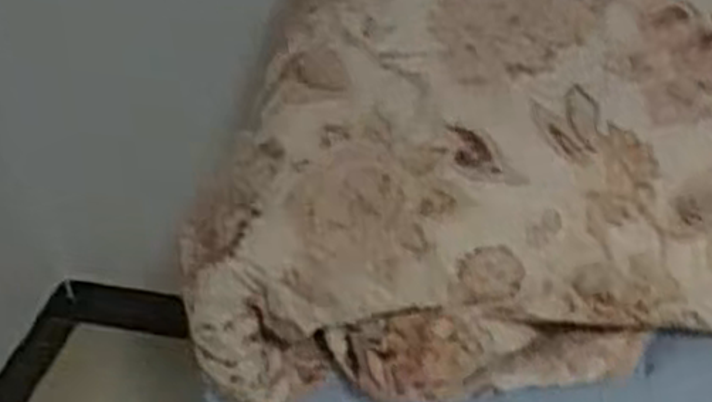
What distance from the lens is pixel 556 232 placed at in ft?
2.401

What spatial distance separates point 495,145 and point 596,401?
0.724 ft

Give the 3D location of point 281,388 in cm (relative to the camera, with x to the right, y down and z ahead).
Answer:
(-5.7, 14.6, 87.2)

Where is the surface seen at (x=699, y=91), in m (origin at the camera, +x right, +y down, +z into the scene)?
(0.248, -0.078, 0.776)

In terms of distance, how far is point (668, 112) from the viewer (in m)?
0.759

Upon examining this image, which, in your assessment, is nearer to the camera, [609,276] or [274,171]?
[609,276]

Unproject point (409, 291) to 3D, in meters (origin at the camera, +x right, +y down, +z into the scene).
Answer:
(0.036, 0.060, 0.734)

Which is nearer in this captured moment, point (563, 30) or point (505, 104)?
point (505, 104)

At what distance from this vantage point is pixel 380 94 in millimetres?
814

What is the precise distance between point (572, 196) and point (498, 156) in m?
0.056

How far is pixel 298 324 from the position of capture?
30.85 inches

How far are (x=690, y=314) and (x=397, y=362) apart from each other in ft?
0.676

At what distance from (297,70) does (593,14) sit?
23.9 cm

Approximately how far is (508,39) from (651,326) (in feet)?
0.801

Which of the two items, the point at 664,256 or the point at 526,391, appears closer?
the point at 664,256

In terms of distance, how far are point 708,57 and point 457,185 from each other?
234mm

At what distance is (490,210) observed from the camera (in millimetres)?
727

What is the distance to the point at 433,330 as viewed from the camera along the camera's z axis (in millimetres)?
760

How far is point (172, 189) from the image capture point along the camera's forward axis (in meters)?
0.868

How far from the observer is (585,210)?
731mm

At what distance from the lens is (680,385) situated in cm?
80.8
